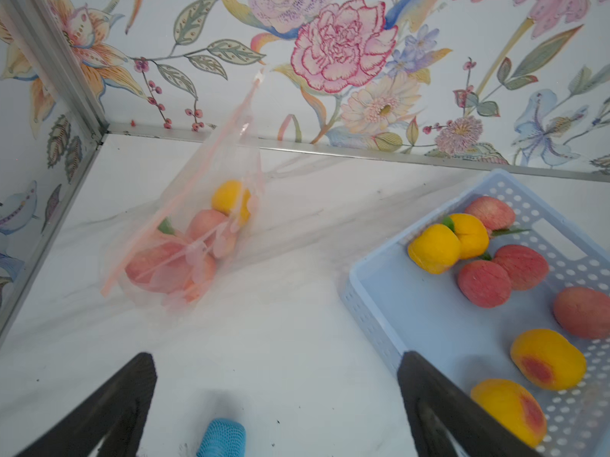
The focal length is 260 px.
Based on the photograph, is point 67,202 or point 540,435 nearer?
point 540,435

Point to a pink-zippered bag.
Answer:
[189,240]

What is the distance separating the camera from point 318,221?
0.425 m

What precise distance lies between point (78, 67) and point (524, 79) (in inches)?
29.26

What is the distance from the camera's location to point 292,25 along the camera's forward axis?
359 mm

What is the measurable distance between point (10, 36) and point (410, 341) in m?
0.663

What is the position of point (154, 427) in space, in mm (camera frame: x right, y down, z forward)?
(-161, 199, 262)

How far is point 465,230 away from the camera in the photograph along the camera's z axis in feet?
1.288

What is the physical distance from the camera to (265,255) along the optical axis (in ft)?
1.241

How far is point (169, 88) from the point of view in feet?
1.357

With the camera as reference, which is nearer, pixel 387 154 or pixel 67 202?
pixel 67 202

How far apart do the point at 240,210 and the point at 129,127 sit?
325 mm

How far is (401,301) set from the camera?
38.2cm

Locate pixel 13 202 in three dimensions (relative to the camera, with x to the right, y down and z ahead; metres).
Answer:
(-0.429, -0.036, 0.332)

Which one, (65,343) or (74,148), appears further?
(74,148)

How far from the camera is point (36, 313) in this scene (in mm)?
283

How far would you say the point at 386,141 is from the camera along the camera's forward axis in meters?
0.538

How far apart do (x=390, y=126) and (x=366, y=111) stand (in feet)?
0.204
